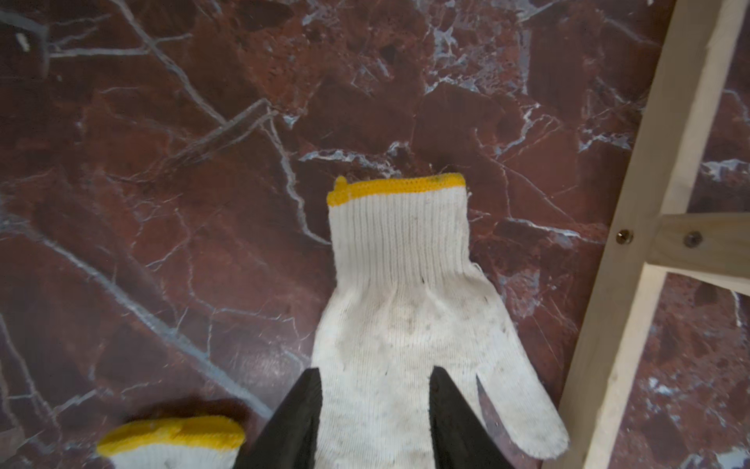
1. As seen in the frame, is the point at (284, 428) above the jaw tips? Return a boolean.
false
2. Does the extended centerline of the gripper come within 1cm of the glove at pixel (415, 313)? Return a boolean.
false
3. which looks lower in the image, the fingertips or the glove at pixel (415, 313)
the fingertips
